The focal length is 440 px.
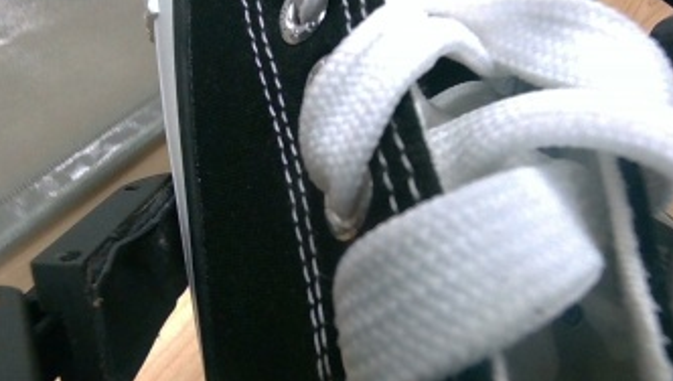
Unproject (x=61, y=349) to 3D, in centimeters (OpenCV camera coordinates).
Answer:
(-4.4, 2.5, 6.9)

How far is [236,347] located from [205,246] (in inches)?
0.78

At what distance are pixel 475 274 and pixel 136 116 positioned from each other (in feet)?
0.837

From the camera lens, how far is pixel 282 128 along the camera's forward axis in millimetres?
72

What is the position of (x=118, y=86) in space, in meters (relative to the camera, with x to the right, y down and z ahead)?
(-0.133, -0.064, 0.267)

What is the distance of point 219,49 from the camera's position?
77 millimetres

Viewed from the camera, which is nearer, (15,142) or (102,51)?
(15,142)

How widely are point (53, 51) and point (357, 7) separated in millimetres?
275

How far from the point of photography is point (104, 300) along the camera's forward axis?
0.070m

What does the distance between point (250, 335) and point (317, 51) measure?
0.164 feet

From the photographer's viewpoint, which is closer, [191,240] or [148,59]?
[191,240]

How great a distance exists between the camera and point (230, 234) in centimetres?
8.0

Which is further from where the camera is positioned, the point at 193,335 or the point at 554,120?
the point at 193,335

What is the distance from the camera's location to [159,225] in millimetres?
84

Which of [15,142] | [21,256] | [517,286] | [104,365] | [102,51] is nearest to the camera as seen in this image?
[517,286]

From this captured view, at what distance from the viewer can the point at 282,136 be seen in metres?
0.072

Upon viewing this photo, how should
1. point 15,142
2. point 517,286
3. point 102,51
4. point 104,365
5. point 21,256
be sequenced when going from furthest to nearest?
1. point 102,51
2. point 15,142
3. point 21,256
4. point 104,365
5. point 517,286

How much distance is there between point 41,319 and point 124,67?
0.796 feet

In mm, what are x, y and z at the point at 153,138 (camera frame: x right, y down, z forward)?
(-108, -30, 257)

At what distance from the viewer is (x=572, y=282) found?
0.050 meters

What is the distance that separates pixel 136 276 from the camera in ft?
0.254

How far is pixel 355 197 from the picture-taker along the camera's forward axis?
60 mm

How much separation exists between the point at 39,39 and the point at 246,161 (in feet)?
0.884
